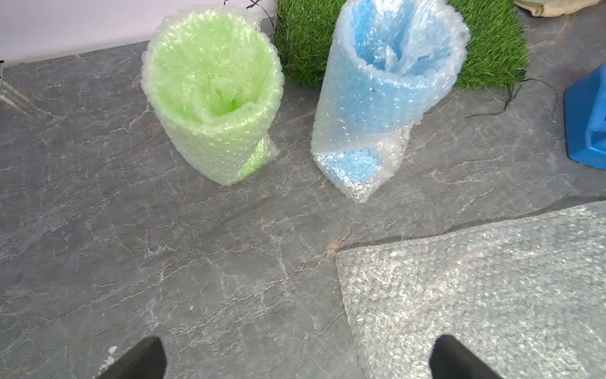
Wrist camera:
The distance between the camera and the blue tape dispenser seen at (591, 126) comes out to 14 in.
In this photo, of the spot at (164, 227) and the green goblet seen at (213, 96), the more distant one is the spot at (164, 227).
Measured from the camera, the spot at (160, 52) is 7 in away.
